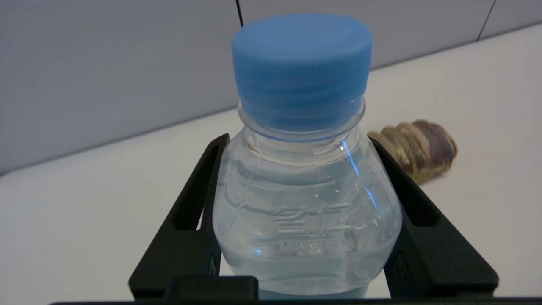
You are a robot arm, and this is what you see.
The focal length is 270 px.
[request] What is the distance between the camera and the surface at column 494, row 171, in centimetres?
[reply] 30.2
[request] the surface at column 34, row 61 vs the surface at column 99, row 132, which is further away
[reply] surface at column 99, row 132
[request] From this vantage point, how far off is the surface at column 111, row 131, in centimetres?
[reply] 39.2
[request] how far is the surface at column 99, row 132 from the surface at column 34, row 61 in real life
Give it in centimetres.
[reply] 11.3
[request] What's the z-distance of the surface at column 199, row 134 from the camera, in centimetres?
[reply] 39.9
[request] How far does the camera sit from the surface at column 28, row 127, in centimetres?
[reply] 35.3
